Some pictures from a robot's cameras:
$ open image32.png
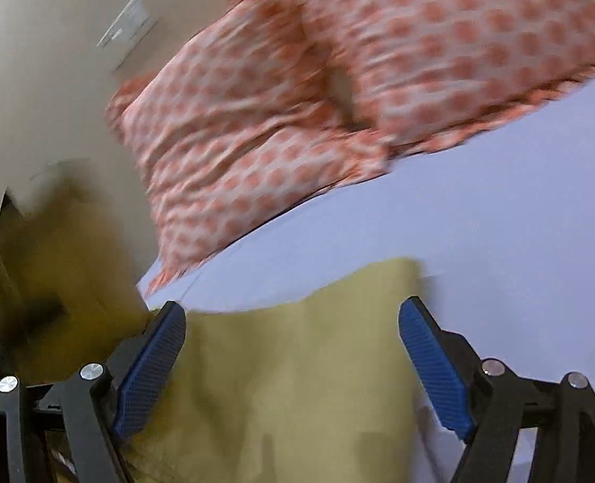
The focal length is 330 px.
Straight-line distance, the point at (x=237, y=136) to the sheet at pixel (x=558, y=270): 49 cm.
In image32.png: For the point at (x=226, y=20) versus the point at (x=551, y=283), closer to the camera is the point at (x=551, y=283).
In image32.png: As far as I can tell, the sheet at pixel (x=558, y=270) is 16 cm from the camera.
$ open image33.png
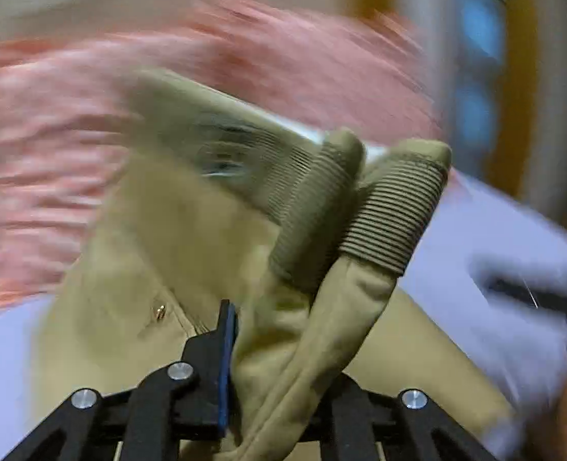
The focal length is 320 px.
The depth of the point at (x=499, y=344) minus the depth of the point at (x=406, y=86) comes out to -28 cm.
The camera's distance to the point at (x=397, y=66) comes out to 54 cm.
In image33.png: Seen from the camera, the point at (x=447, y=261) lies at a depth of 41 cm.
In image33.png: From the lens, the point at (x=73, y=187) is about 37 cm away.
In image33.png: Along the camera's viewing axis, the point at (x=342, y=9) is 58 cm out.
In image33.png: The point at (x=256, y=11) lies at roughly 48 cm from the camera.
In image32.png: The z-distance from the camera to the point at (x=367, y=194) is 39 cm.
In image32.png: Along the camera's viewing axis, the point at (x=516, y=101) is 29 cm out.
